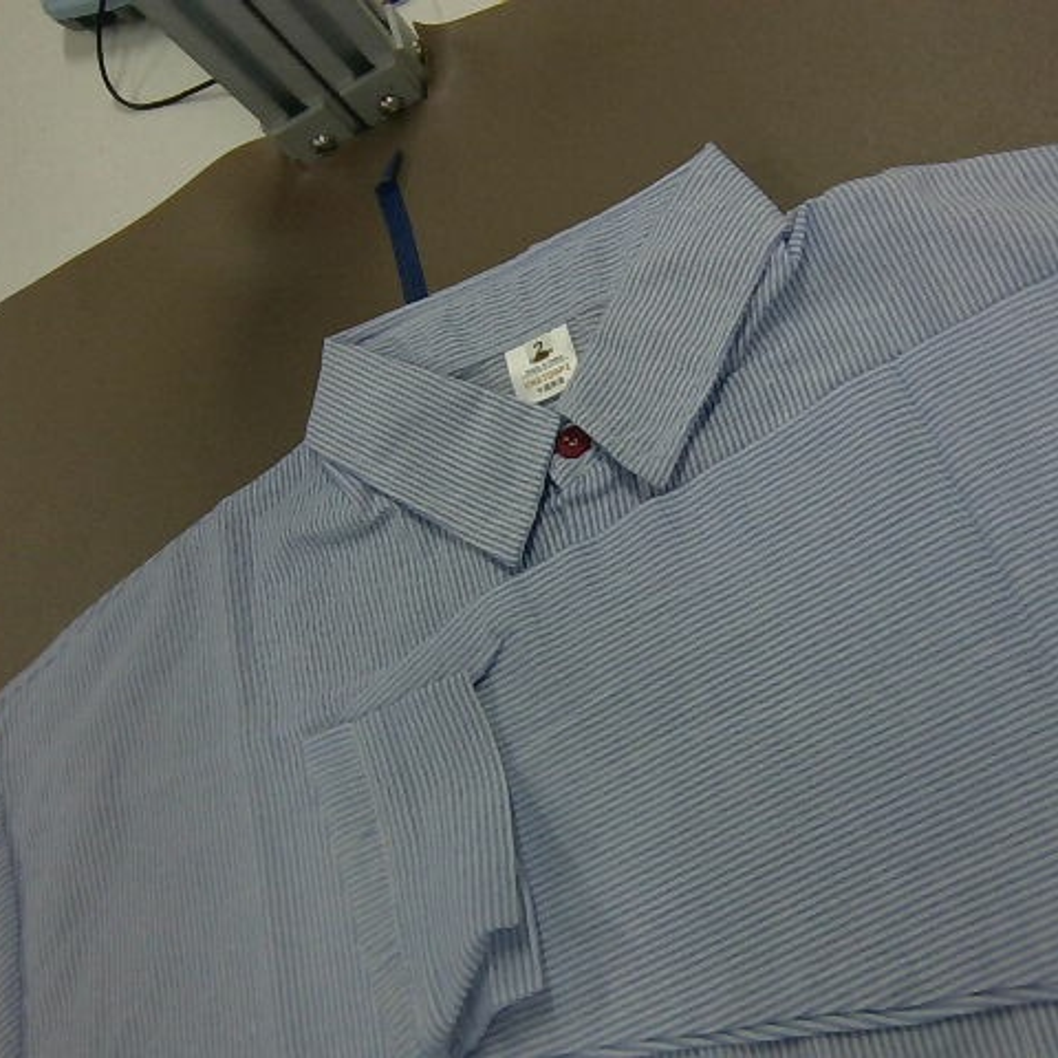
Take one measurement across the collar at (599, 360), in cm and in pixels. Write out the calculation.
Physical span ≈ 15.7 cm
Endpoints: (367, 479), (760, 279)
Apparent span = √((760 − 367)² + (479 − 279)²) = 441 px
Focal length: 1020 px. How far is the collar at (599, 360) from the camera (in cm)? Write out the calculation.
Depth = focal length × physical span ÷ apparent span = 1020 × 15.7 ÷ 441 = 36.3 cm
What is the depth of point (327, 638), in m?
0.365
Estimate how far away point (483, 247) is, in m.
0.392
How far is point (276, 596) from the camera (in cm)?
37.8
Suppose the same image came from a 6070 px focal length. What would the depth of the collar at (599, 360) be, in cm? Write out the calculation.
Depth = focal length × physical span ÷ apparent span = 6070 × 15.7 ÷ 441 = 216.1 cm
